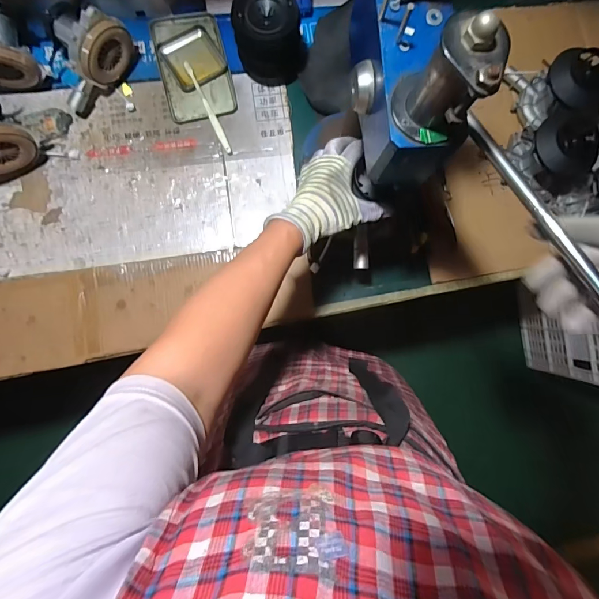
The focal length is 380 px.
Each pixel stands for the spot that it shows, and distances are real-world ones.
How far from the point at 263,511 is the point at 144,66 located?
2.462 feet

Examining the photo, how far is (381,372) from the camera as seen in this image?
779mm

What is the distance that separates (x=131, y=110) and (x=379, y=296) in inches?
21.63

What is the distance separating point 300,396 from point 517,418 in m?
1.272

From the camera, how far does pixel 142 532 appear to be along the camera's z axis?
209mm

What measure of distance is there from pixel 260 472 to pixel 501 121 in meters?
0.769

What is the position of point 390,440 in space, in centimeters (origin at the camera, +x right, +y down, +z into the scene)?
(8.8, 13.0, 37.2)

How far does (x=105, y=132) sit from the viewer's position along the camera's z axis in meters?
0.667

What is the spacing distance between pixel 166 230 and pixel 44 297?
0.732 feet

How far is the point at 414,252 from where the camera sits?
66.6cm

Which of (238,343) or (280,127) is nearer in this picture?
(238,343)

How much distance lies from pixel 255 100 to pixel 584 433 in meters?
1.414

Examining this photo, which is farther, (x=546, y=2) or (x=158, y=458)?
(x=546, y=2)

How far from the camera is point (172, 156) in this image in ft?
2.201

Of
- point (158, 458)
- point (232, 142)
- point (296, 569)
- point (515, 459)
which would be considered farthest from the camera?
point (515, 459)

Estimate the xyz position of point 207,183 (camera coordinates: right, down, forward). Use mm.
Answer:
(-161, -210, 673)

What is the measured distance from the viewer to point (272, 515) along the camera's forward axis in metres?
0.201

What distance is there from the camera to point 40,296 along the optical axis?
66.8 cm

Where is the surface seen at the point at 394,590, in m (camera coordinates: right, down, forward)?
(0.044, 0.129, 0.184)

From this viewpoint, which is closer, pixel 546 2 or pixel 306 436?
pixel 306 436

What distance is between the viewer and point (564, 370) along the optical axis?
1175 mm

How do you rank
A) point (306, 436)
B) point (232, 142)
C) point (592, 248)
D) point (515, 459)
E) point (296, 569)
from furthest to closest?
point (515, 459) > point (232, 142) > point (306, 436) > point (592, 248) > point (296, 569)

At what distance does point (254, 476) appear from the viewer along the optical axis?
0.234m
